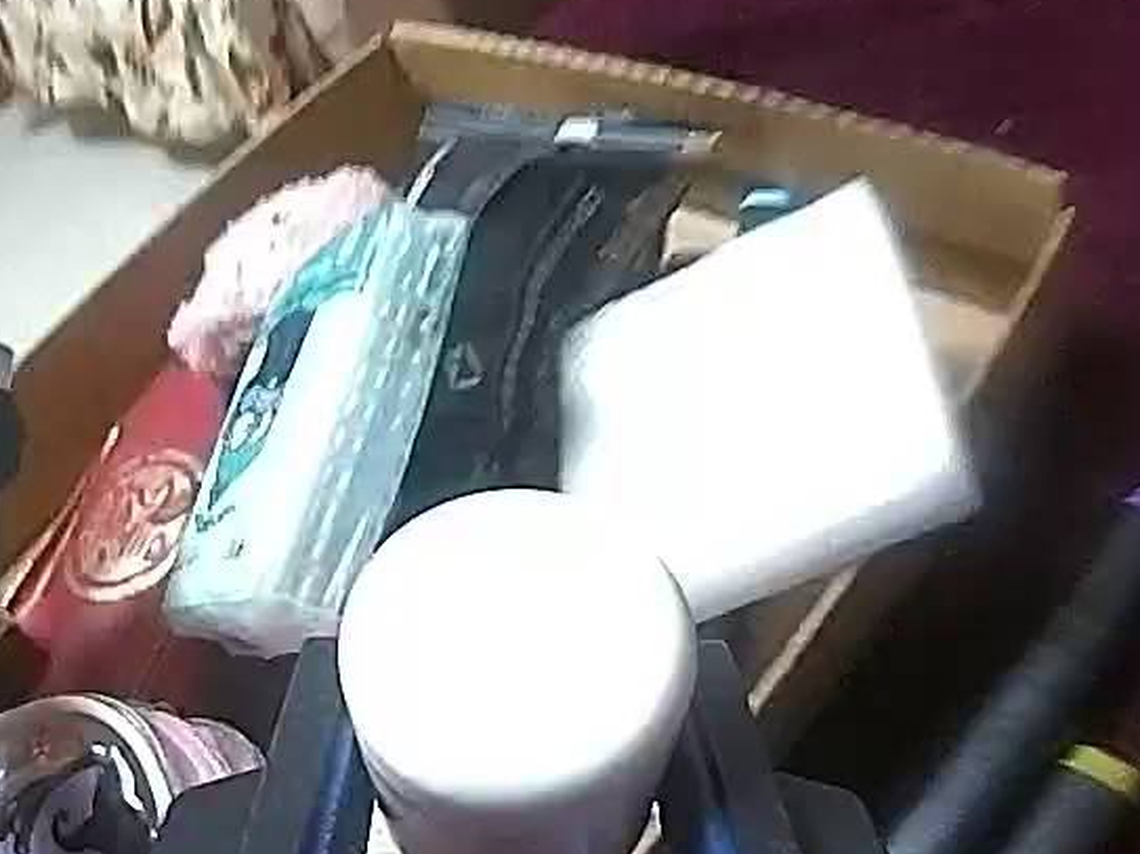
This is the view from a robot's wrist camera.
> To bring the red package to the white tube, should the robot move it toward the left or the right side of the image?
right
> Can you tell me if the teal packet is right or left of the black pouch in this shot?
left
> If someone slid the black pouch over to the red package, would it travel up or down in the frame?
down
